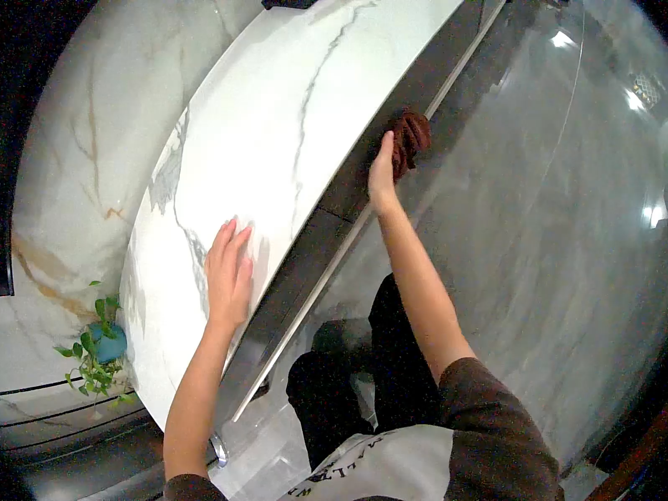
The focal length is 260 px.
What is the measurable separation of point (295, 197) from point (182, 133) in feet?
1.040

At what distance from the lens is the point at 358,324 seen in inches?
26.37

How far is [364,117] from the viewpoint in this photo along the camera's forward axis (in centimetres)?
28.0

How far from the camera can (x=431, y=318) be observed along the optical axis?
313mm

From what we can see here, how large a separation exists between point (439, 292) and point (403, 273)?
58 millimetres

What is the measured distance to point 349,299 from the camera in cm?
71.3

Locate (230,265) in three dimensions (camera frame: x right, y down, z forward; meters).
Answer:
(-0.130, 0.018, 0.302)

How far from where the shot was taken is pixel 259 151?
329 mm

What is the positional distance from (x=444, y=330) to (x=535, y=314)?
1.433 ft

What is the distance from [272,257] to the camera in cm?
31.4

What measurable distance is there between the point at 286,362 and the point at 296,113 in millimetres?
731

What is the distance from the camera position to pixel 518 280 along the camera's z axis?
53.7cm

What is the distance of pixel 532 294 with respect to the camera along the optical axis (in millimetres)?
513

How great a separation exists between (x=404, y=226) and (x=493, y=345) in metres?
0.467

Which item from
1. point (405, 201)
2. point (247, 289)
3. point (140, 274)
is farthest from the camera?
point (405, 201)

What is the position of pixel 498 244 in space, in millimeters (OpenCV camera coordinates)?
(425, -18, 567)

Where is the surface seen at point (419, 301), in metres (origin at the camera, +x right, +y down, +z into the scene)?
(0.115, 0.068, 0.329)

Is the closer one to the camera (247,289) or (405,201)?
(247,289)

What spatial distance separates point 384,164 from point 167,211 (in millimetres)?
389

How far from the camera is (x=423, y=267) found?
0.338 meters

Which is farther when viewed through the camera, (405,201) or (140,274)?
(405,201)

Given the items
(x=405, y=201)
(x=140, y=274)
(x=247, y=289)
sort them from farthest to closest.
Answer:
(x=405, y=201) > (x=140, y=274) > (x=247, y=289)
